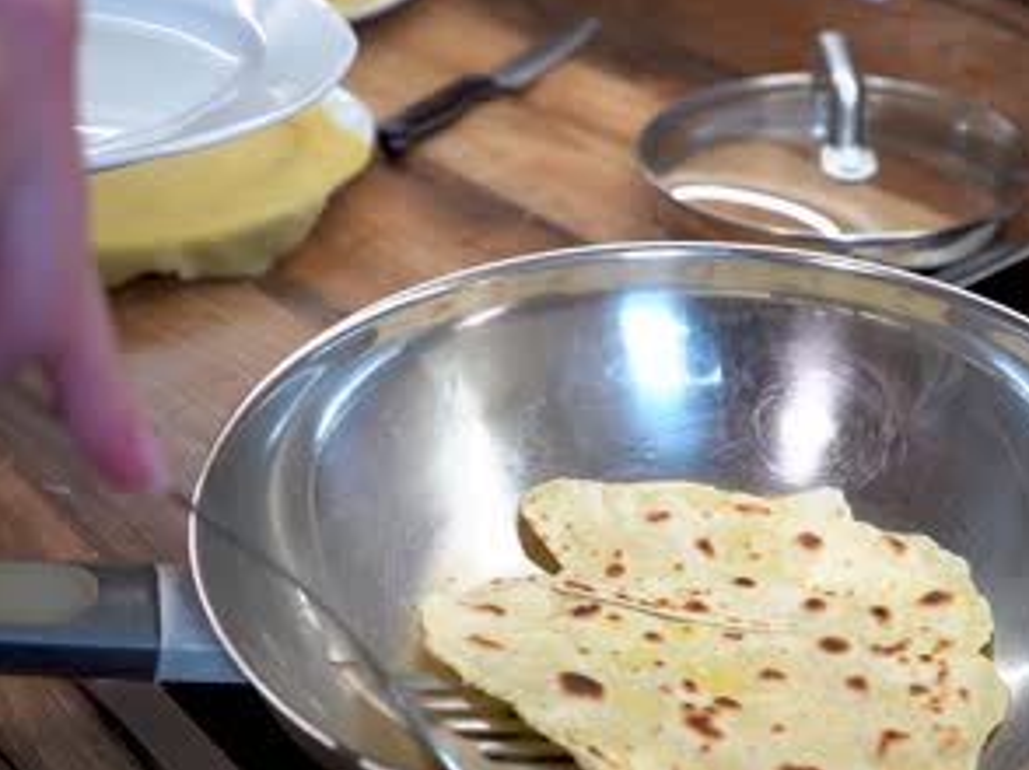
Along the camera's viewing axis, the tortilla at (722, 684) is 826 mm out.
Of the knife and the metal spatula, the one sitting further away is the knife.
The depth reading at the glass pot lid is 1119 mm.
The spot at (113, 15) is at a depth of 1141 mm.
